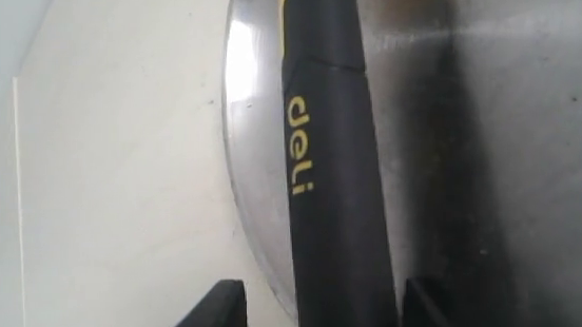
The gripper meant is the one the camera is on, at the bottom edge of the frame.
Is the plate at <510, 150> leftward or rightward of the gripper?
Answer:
Right.
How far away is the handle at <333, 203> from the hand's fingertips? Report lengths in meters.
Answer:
0.027 m.
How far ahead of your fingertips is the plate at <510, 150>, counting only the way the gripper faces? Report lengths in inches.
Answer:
0.9 in.
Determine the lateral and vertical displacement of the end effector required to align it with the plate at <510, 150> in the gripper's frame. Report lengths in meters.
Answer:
0.046 m to the right, 0.034 m up.
